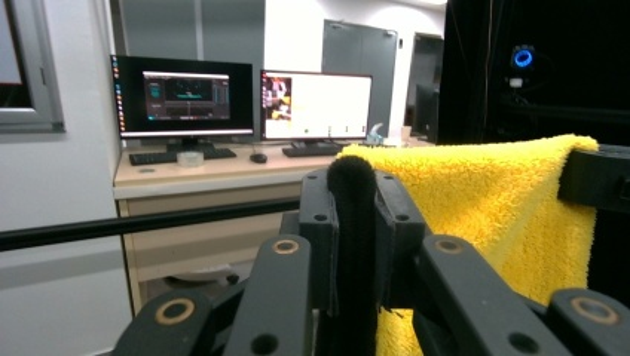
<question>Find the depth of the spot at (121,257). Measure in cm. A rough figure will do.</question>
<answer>I'd say 114 centimeters.</answer>
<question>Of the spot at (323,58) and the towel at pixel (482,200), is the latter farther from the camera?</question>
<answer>nope</answer>
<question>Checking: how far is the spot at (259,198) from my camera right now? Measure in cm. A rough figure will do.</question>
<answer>131 centimeters from the camera.</answer>
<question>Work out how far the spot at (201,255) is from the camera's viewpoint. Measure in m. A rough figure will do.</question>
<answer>1.32 meters, roughly.</answer>
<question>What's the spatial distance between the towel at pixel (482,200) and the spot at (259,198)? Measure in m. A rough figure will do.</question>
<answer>~1.21 meters</answer>
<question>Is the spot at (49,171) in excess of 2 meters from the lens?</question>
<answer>nope</answer>
